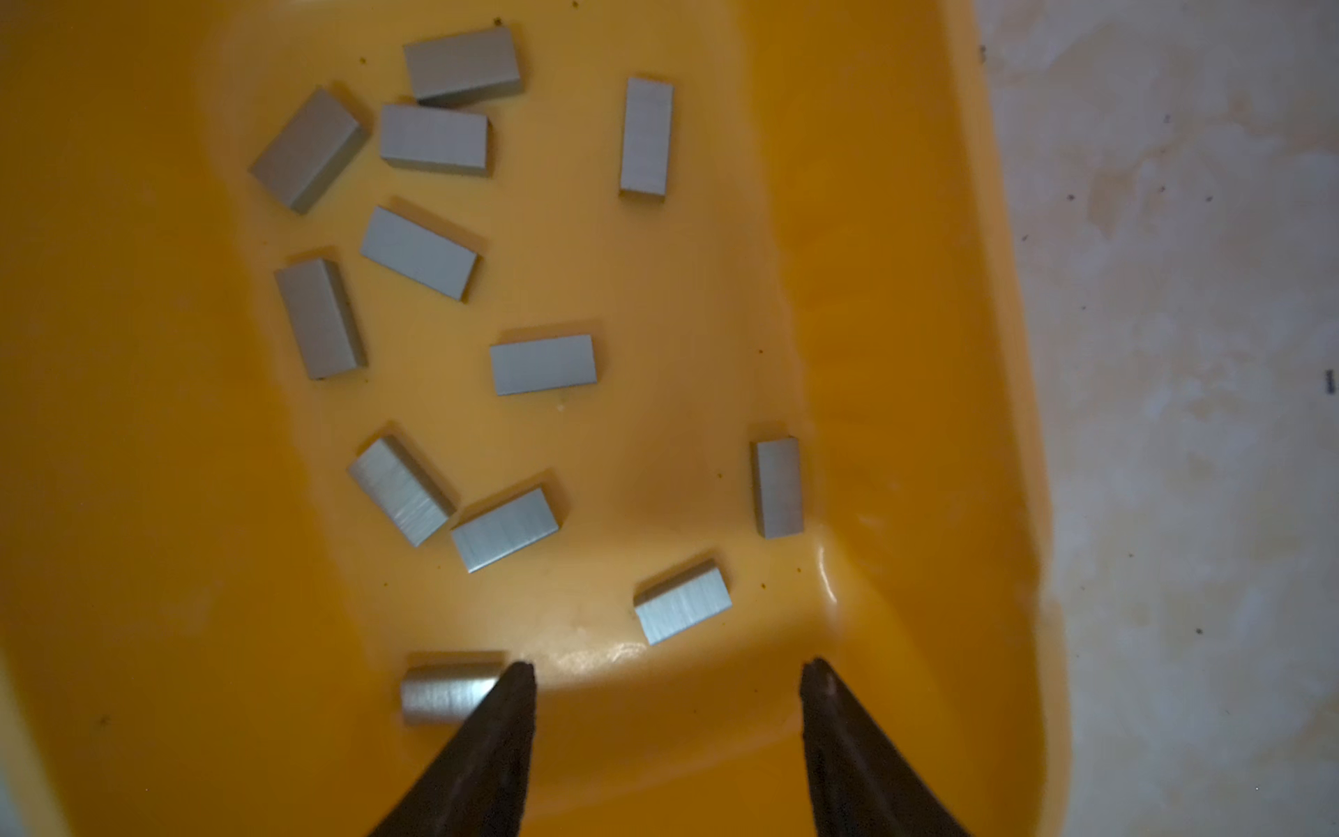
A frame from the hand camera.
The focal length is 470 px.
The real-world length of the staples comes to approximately 0.027 meters.
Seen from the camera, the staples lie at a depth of 0.126 meters.
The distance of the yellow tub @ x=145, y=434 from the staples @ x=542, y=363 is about 0.078 meters.
